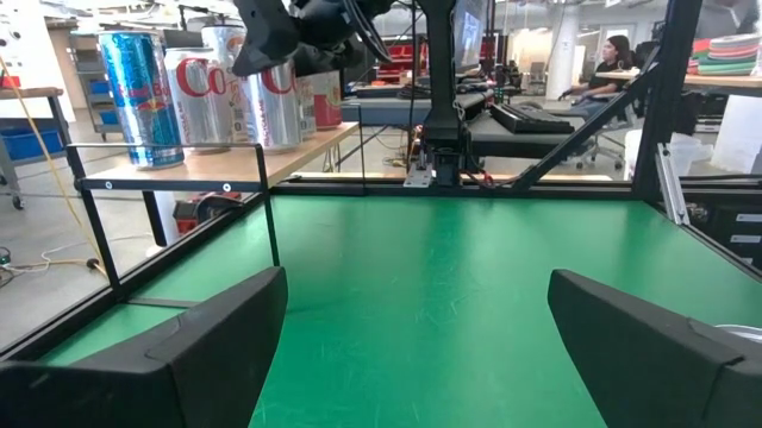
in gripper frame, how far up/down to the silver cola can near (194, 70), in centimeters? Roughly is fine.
The gripper's vertical error to the silver cola can near (194, 70), expressed in its own frame, is 6 centimeters up.
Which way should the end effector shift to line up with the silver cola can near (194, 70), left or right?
In the photo, the silver cola can near (194, 70) is found to the left of the gripper.
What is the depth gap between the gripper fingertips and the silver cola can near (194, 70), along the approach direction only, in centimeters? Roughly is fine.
Counting only the direction the gripper points, the silver cola can near (194, 70) is ahead of the jaw tips by 37 centimeters.
